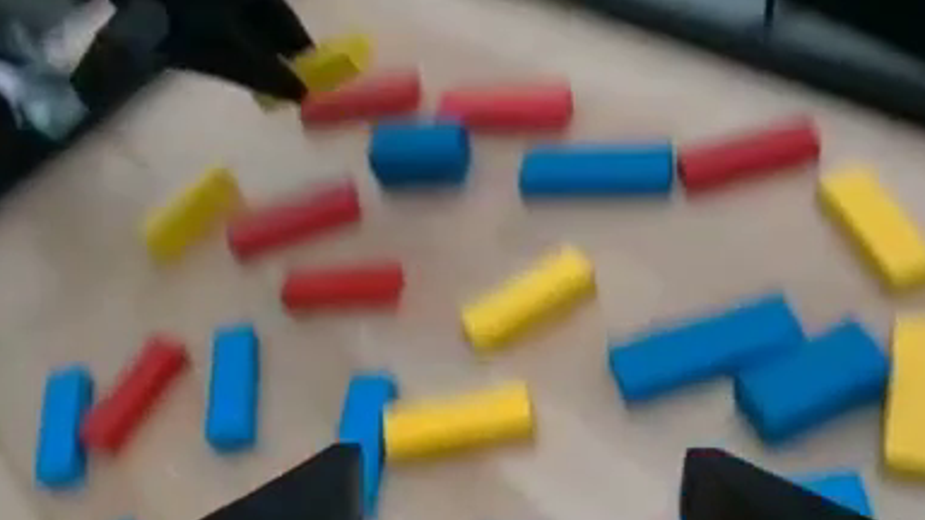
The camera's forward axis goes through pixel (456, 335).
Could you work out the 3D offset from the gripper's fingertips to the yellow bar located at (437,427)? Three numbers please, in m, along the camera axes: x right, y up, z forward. (-0.022, -0.027, 0.287)
